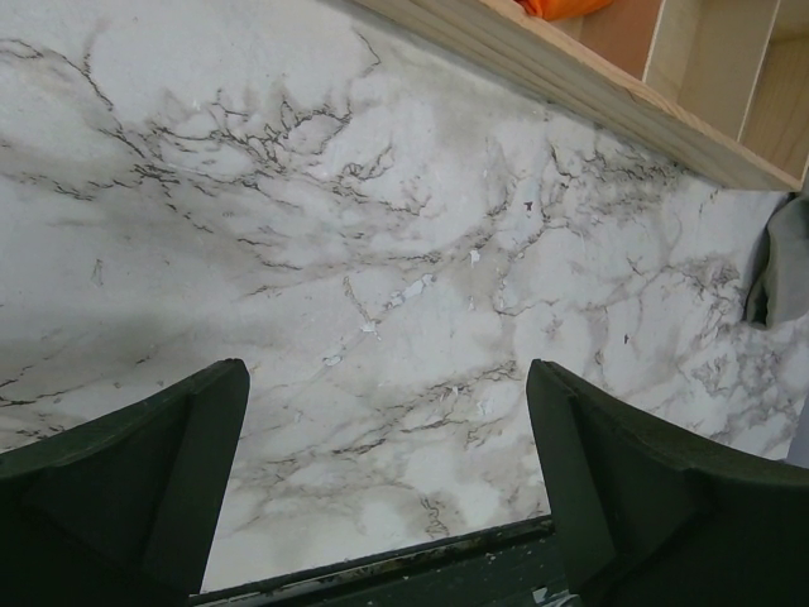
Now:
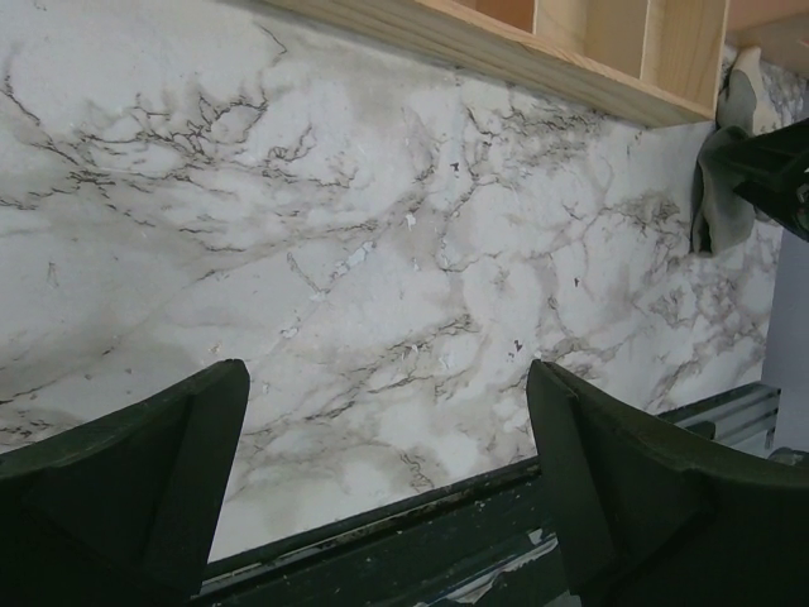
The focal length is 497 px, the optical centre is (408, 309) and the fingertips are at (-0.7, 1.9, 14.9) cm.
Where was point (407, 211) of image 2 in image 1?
[473, 247]
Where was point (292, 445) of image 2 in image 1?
[315, 478]
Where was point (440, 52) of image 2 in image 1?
[537, 84]
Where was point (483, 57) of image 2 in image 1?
[580, 96]
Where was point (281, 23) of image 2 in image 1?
[379, 32]
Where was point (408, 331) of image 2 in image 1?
[452, 372]
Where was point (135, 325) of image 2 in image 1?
[175, 336]
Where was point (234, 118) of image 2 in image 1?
[314, 127]
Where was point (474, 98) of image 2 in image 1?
[560, 136]
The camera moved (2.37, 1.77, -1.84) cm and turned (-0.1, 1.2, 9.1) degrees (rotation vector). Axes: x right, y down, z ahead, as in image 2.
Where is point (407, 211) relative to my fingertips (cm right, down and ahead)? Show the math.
In image 1: (473, 247)
Lens distortion: small
Corrected for the turn = (473, 247) rotated by (0.1, -1.2, -9.1) degrees = (452, 238)
Shift in x = 452 - 407 = 45 px
Pixels from centre = 452 - 408 = 44 px
Depth = (focal length * move right - pixels from centre * move ahead) / shift = (497 * 2.37 - 44 * (-1.84)) / 45 = (1177.89 - (-80.96)) / 45 = 1258.85 / 45 = 28.0 cm
Right of the camera = (x - centre x) * depth / focal length = (407 - 408) * 28.0 / 497 = -0.1 cm
Down from the camera = (y - centre y) * depth / focal length = (211 - 309) * 28.0 / 497 = -5.5 cm
From the fingertips = (right, down, depth) - fingertips = (-0.1, -5.5, 28.0) - (-0.7, 1.9, 14.9) = (0.6, -7.4, 13.1) cm
Between the fingers? no
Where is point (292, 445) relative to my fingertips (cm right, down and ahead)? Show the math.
In image 1: (315, 478)
Lens distortion: small
Corrected for the turn = (315, 478) rotated by (0.1, -1.2, -9.1) degrees = (332, 491)
Shift in y = 491 - 445 = 46 px
Pixels from centre = 491 - 309 = 182 px
Depth = (focal length * move down - pixels from centre * move ahead) / shift = (497 * 1.77 - 182 * (-1.84)) / 46 = (879.69 - (-334.88)) / 46 = 1214.57 / 46 = 26.4 cm
Right of the camera = (x - centre x) * depth / focal length = (292 - 408) * 26.4 / 497 = -6.2 cm
Down from the camera = (y - centre y) * depth / focal length = (445 - 309) * 26.4 / 497 = 7.2 cm
From the fingertips = (right, down, depth) - fingertips = (-6.2, 7.2, 26.4) - (-0.7, 1.9, 14.9) = (-5.5, 5.3, 11.5) cm
Between the fingers? no
